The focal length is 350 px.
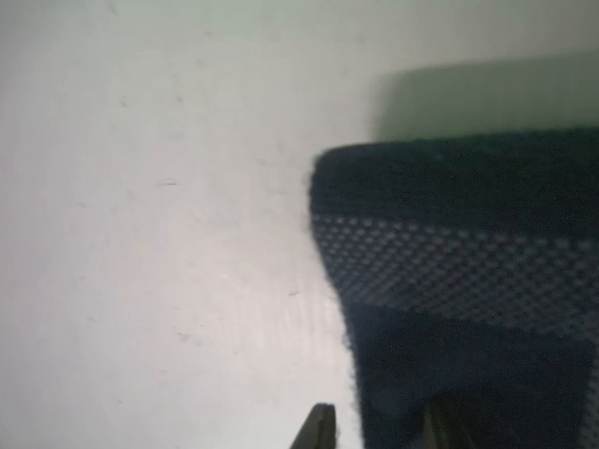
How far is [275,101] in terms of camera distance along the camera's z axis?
94 millimetres

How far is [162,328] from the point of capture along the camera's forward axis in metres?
0.153

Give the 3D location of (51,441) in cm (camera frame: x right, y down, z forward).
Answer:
(-16.3, 13.4, 26.1)

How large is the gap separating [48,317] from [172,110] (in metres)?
0.151

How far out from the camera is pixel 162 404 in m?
0.172

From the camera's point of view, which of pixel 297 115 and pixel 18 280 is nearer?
pixel 297 115

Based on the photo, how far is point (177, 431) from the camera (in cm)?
17.3

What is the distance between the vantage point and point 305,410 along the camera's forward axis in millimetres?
123

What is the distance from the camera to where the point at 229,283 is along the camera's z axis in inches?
4.92

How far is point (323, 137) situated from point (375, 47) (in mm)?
24

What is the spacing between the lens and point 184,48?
0.103 metres

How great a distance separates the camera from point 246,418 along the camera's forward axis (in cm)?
14.2

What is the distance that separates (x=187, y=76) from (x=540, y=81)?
9.3 centimetres

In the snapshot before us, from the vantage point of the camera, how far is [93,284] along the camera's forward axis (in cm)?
17.1

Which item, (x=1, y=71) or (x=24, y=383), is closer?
(x=1, y=71)

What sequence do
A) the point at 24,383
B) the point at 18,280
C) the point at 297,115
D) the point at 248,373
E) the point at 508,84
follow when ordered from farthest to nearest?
the point at 24,383 > the point at 18,280 > the point at 248,373 > the point at 297,115 > the point at 508,84

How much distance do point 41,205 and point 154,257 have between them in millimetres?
70

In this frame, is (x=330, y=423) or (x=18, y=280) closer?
(x=330, y=423)

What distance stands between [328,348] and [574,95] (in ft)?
0.291

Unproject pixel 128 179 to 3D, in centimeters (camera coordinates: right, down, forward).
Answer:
(-6.1, -1.6, 13.6)

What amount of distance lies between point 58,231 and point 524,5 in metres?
0.193

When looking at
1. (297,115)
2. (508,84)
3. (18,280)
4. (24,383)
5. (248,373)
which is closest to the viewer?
(508,84)

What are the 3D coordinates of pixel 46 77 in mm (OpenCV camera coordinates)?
(-94, -52, 141)
